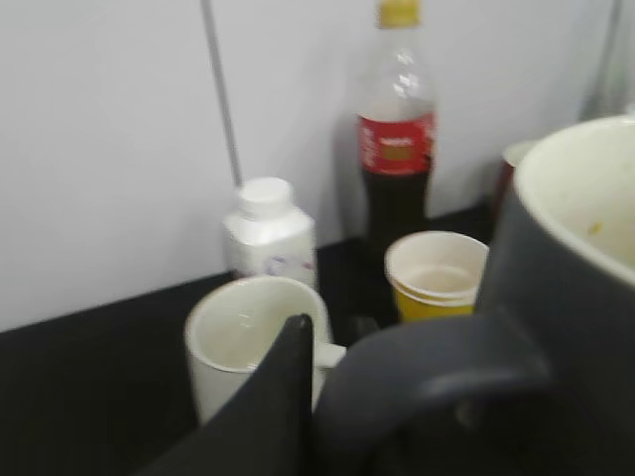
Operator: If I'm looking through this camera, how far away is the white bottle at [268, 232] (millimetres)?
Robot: approximately 422 millimetres
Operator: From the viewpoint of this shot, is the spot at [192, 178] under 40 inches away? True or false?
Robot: true
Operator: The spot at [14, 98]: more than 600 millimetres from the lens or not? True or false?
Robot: false
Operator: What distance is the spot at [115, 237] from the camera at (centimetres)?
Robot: approximately 47.3 centimetres
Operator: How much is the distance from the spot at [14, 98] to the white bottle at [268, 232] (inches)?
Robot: approximately 8.8 inches
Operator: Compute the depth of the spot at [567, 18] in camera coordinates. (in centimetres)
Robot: approximately 53.1 centimetres
